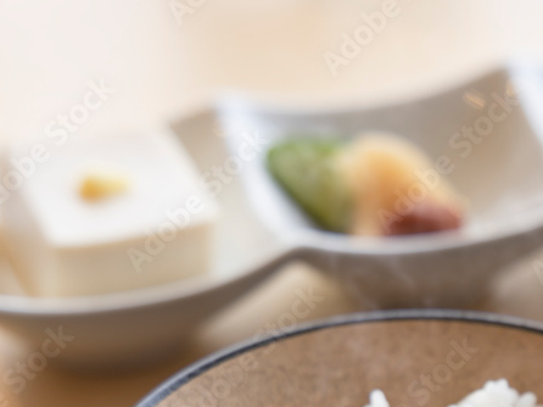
Input: Looking at the block of tofu, how wide is it?
Output: 0.053 meters
Input: Looking at the green pickled vegetable, how wide is it?
Output: 0.019 meters
Input: Can you tell how far the block of tofu is from the camera?
Output: 0.413 meters
